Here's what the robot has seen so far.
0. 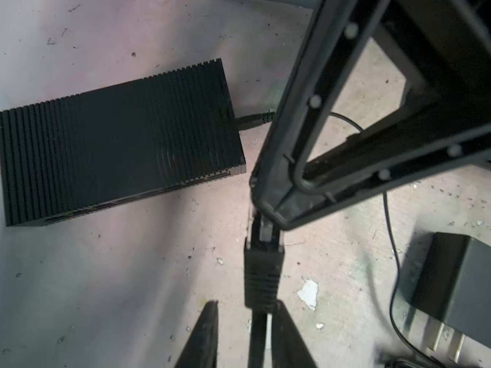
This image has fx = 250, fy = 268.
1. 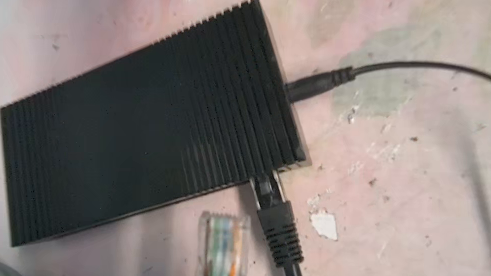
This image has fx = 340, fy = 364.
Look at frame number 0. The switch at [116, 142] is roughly 2.7 inches across.
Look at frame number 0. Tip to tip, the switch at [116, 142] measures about 5.4 inches.
